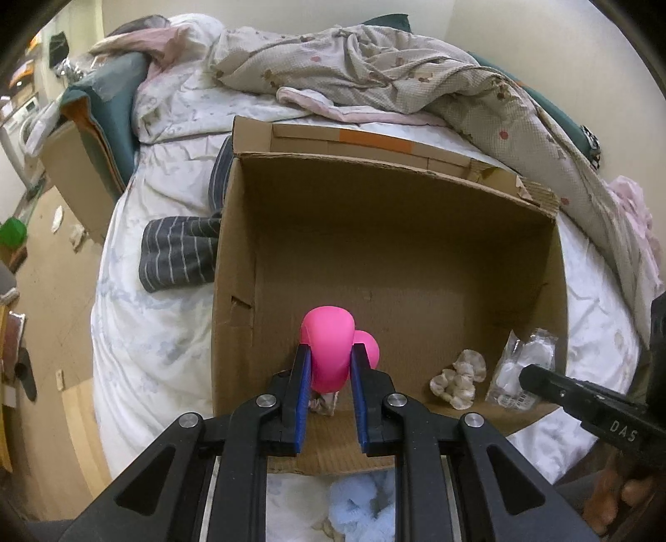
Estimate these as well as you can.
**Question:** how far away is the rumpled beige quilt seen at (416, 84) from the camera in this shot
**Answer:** It's about 0.453 metres away.

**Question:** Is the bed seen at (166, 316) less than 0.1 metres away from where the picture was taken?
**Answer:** No.

